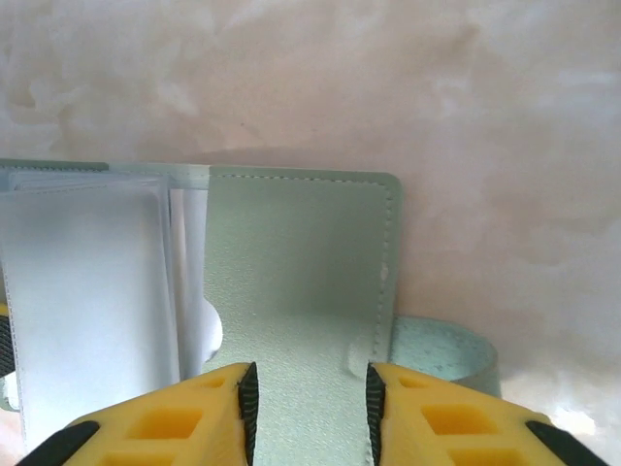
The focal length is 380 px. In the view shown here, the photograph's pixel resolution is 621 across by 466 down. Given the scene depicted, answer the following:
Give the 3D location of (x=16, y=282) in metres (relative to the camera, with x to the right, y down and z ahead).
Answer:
(-0.091, 0.014, 0.116)

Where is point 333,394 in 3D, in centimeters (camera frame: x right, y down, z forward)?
(0.7, 4.8, 11.5)

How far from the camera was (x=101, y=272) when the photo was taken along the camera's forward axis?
11.8cm

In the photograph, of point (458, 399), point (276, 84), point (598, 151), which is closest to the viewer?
point (458, 399)

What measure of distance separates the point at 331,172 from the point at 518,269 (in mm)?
58

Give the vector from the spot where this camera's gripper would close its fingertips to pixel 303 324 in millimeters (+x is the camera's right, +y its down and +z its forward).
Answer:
(-3, -9, 21)

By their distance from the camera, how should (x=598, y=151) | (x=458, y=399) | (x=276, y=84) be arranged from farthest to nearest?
(x=276, y=84) → (x=598, y=151) → (x=458, y=399)

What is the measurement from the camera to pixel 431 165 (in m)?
0.106

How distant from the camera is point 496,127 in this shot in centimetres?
10.0

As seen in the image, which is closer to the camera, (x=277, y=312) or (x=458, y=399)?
(x=458, y=399)

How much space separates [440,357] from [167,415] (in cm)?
7.3

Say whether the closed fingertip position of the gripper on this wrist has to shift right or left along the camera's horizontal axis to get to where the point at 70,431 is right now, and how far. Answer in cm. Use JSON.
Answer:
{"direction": "left", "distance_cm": 4.0}

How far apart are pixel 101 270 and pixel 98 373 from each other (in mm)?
33

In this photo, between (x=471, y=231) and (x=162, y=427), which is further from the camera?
(x=471, y=231)

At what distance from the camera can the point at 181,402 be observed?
0.071 meters

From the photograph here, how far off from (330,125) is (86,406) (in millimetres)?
118

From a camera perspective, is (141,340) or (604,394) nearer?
(604,394)

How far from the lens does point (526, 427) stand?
0.201 feet

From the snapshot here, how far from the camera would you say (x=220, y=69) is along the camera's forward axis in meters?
0.120

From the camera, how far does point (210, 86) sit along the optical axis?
0.400ft

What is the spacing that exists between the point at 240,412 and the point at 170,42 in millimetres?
114

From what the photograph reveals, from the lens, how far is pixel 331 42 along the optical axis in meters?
0.110

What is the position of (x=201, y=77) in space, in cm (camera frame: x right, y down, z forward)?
(-3.5, -5.2, 12.2)

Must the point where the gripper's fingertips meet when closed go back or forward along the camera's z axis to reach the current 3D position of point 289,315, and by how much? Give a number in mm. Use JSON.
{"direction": "forward", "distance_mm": 22}

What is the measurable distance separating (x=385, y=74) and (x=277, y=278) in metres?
0.066

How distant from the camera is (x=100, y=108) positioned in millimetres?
134

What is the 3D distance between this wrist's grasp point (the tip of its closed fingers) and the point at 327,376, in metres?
0.023
